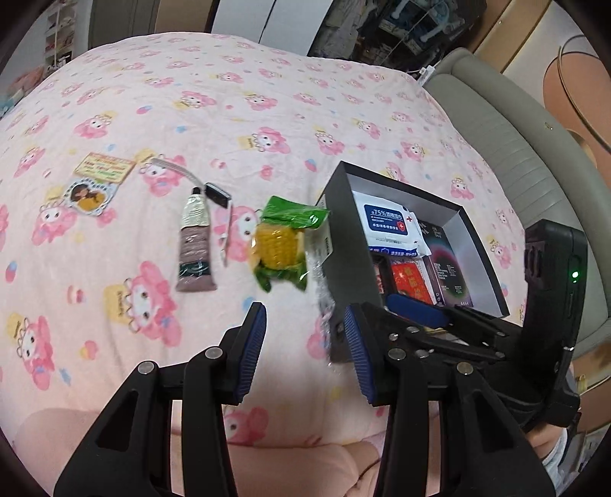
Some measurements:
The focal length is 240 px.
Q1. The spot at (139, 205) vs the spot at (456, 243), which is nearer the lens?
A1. The nearer one is the spot at (139, 205).

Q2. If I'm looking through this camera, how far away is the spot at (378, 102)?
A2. About 732 mm.

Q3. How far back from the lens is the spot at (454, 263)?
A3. 389 mm from the camera.

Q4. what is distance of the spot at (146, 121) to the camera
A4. I'd estimate 317 mm.

